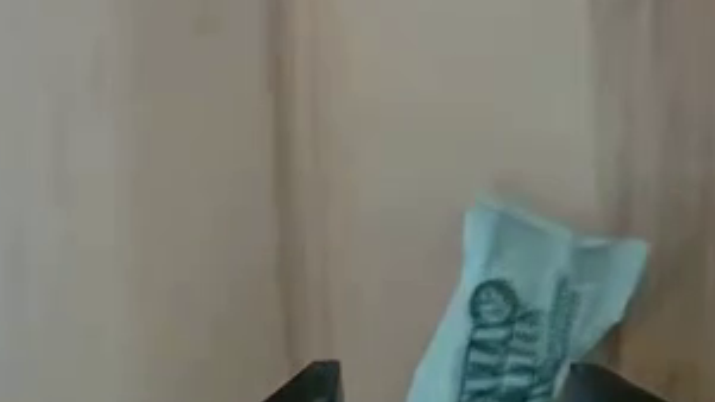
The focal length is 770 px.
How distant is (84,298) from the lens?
146mm

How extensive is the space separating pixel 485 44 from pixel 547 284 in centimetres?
4.3

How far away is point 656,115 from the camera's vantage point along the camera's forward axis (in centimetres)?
13.0

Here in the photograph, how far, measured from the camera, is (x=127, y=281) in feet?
0.474

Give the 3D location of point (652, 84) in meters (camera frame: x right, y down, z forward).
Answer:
(0.050, -0.020, 0.131)

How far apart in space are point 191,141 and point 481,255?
0.187ft

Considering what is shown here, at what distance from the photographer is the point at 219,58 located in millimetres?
145

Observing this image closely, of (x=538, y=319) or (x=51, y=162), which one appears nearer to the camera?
(x=538, y=319)

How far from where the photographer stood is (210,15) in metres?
0.146

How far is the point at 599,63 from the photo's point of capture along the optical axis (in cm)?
13.3

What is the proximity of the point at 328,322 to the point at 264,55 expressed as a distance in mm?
50

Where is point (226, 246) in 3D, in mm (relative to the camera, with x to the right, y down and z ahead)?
(-24, 8, 142)

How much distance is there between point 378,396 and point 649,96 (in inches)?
2.74

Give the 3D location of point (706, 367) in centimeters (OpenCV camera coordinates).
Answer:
(5.9, 2.8, 12.5)

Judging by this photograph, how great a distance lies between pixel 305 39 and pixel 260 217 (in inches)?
1.31

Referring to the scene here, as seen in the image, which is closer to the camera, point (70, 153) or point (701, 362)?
point (701, 362)

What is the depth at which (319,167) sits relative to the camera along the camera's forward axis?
0.459 ft

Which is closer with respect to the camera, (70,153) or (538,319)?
(538,319)

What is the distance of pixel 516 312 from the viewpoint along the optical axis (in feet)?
0.416

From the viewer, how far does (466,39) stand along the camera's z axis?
0.137m
